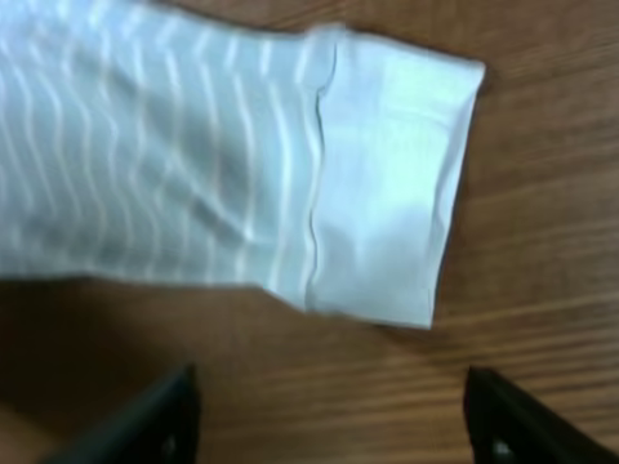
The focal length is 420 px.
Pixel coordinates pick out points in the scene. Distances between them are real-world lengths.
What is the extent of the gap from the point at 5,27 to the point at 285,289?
117 mm

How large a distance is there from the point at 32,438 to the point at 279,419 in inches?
4.94

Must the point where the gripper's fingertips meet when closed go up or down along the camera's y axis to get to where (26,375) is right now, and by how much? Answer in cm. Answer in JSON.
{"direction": "down", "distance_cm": 2.7}

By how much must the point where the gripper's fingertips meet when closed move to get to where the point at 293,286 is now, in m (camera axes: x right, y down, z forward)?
(-0.012, -0.017, 0.038)

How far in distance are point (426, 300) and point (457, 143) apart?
47 millimetres

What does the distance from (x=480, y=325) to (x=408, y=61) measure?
7.8 centimetres

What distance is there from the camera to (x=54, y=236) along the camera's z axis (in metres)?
0.16

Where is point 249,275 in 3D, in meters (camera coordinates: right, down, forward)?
(-0.019, 0.014, 0.137)

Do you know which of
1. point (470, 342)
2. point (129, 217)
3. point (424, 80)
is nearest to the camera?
point (424, 80)

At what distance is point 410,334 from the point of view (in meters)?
0.13

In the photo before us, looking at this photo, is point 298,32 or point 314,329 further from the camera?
point 314,329

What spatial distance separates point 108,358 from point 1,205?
2.69 inches

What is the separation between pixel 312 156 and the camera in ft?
0.39

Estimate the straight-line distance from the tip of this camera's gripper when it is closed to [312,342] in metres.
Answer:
0.05

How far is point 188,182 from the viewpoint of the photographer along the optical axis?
0.13m

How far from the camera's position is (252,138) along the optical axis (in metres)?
0.12

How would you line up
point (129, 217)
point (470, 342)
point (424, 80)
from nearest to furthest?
point (424, 80) < point (470, 342) < point (129, 217)

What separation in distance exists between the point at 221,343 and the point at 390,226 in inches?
2.97

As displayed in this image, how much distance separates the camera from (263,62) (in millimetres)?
114

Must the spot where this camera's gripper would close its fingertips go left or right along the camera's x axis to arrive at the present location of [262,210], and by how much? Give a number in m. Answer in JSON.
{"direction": "left", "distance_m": 0.021}

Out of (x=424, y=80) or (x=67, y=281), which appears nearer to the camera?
(x=424, y=80)

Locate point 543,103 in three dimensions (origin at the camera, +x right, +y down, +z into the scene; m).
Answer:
(0.058, -0.032, 0.099)

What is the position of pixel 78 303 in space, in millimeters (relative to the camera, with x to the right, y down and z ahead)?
(-87, 27, 164)

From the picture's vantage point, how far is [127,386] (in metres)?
0.17

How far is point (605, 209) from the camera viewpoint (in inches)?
4.02

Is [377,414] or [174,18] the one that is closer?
[174,18]

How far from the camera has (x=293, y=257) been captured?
0.425 ft
